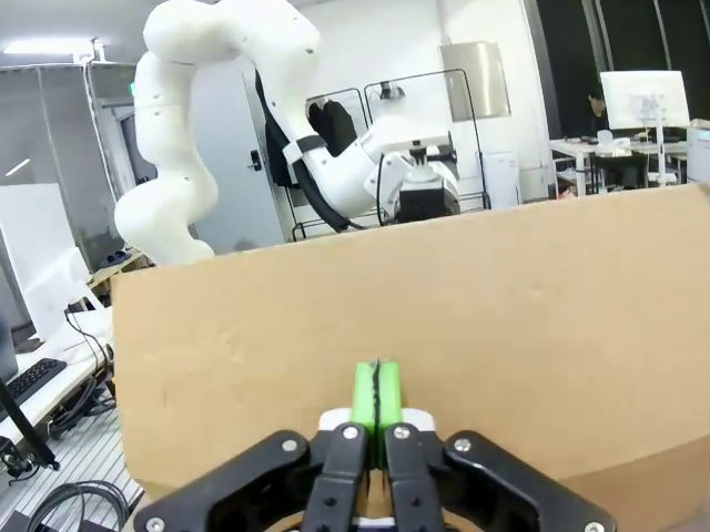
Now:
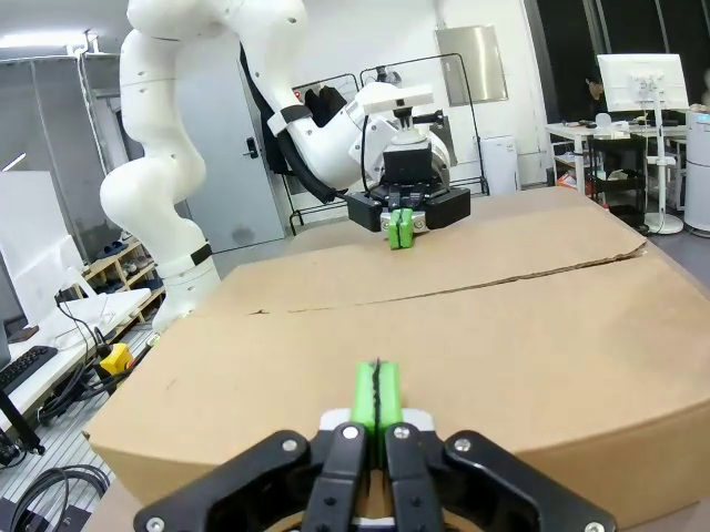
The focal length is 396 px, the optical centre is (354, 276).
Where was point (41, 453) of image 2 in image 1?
[55, 468]
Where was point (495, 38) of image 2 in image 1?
[498, 54]
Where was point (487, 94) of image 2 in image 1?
[490, 110]
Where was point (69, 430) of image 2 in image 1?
[80, 445]
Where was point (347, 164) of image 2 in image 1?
[362, 196]
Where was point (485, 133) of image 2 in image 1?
[487, 149]
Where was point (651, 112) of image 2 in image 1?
[653, 129]
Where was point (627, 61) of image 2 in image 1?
[629, 78]
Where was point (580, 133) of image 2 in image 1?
[582, 150]
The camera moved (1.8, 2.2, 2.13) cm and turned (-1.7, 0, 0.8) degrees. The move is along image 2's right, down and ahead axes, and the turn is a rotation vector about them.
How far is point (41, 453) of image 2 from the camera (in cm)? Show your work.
Same point in image 1: (55, 468)
Lens distortion: too large to triangulate
Depth ≈ 41.7 cm
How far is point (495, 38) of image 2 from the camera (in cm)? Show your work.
Same point in image 1: (498, 54)
Lens distortion: too large to triangulate
Depth ≈ 315.4 cm
